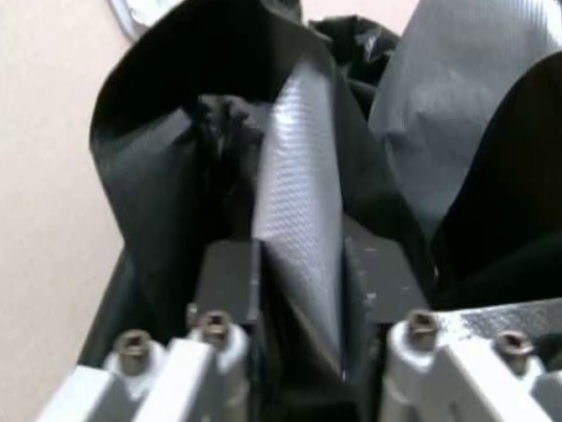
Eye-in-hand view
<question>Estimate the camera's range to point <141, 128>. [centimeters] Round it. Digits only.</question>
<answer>14</answer>
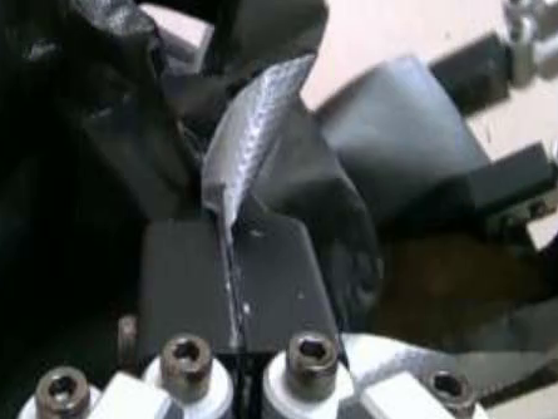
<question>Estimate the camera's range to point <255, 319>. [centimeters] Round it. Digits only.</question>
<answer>12</answer>
